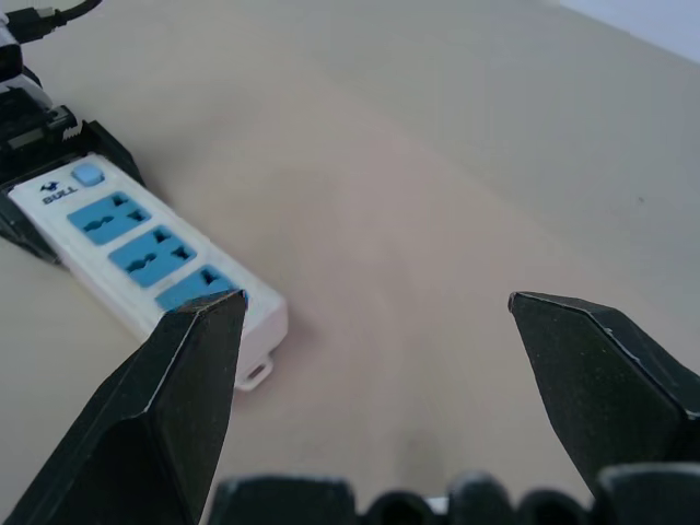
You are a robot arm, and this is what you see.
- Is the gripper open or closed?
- The gripper is open.
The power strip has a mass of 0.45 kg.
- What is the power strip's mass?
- 0.45 kg
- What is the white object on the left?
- A power strip.
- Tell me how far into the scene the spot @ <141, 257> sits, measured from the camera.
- ~223 millimeters
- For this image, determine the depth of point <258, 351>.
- ~214 millimeters
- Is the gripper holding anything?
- No, it's empty.
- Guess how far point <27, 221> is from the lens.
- ~244 millimeters
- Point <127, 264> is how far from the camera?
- ~219 millimeters
